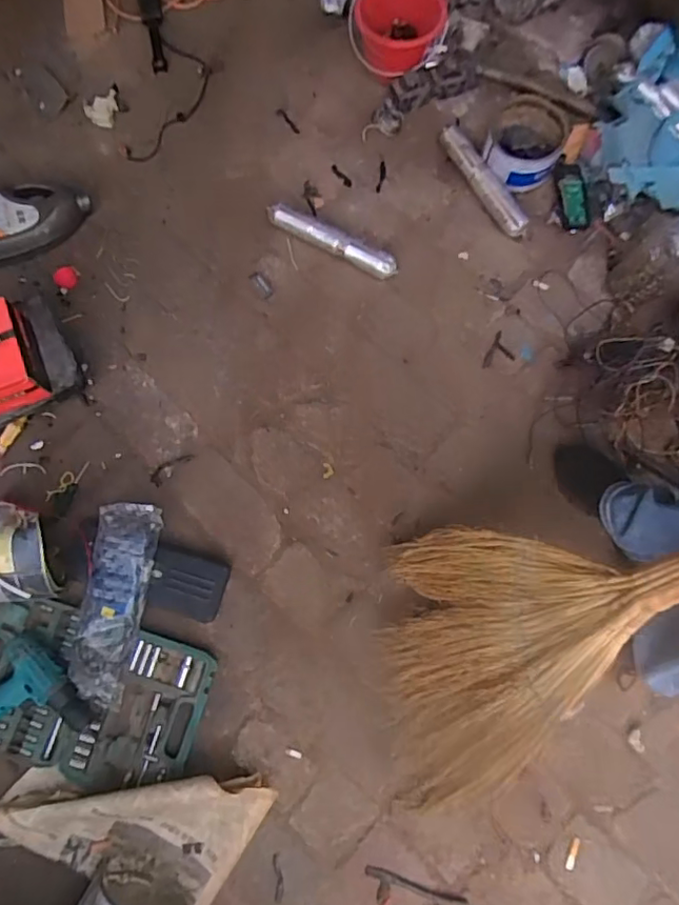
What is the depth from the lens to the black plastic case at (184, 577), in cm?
101.4
